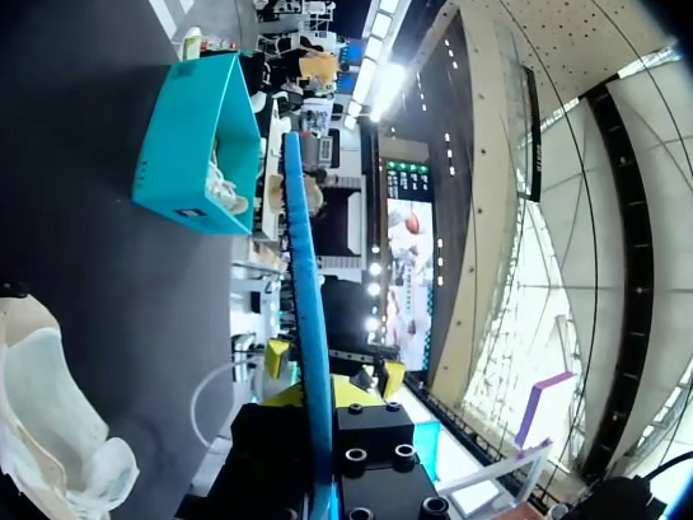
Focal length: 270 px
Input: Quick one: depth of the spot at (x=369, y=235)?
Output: ~652.5 centimeters
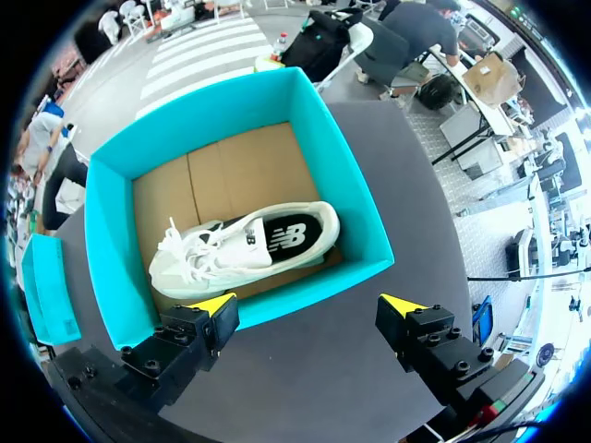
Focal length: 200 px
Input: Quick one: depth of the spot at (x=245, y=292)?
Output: ~28.6 centimeters
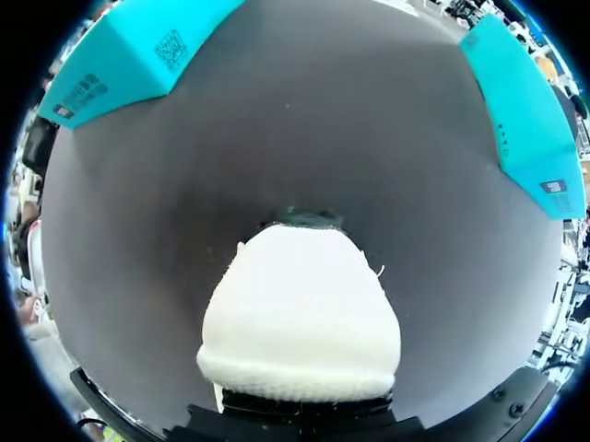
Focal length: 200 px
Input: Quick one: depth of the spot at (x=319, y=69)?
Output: ~14.0 centimeters
